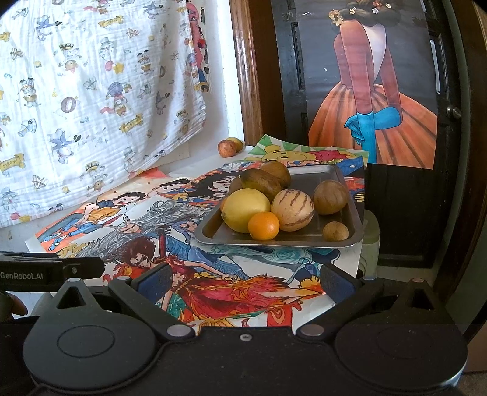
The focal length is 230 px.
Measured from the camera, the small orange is 24.1 cm away.
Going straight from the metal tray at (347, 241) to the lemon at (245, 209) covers 11.9 cm.
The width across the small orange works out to 3.4 cm.
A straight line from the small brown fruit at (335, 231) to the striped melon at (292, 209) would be 5.5 cm long.
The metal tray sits 21.9 cm from the camera.
